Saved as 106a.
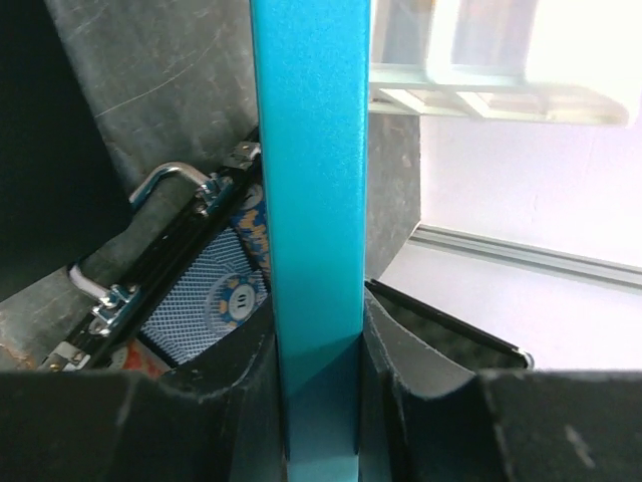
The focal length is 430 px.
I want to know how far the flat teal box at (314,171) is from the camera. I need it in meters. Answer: 0.090 m.
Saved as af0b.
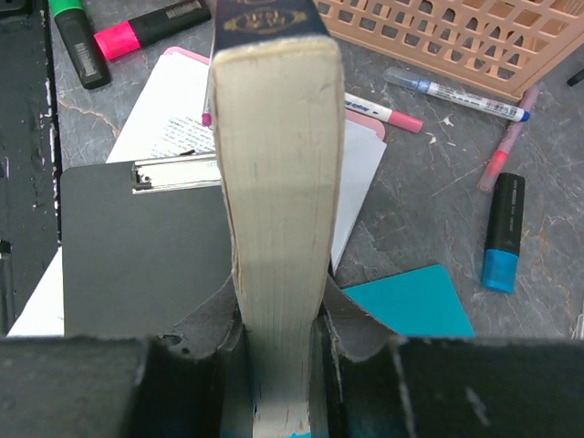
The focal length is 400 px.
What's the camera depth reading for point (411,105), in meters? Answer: 0.372 m.
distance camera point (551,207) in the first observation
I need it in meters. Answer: 0.659 m.
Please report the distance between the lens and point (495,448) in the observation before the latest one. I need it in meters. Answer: 0.034 m.
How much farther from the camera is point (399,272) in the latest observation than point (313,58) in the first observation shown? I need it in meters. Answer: 0.256 m.
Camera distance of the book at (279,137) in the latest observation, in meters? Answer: 0.054 m.
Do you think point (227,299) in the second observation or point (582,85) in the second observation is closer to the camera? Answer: Point (227,299) in the second observation.
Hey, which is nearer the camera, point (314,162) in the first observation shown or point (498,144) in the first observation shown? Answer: Point (314,162) in the first observation shown.
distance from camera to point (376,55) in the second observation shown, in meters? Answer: 0.381 m.
